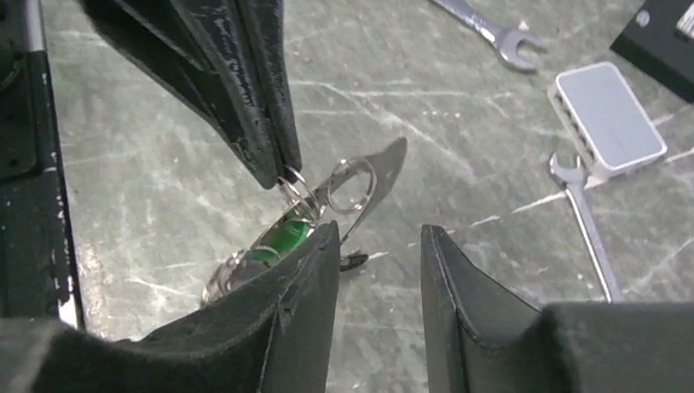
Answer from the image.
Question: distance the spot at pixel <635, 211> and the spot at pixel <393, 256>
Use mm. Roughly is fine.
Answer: 222 mm

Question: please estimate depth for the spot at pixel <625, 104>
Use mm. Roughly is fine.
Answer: 456 mm

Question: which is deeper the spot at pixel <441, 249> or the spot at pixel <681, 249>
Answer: the spot at pixel <681, 249>

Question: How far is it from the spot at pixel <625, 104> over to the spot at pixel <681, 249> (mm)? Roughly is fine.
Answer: 138 mm

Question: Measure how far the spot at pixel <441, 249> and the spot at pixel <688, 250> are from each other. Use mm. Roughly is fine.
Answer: 415 mm

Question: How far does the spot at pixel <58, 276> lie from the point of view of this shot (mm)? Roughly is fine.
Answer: 393 mm

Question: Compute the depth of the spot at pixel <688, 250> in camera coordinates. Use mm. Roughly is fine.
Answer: 427 mm

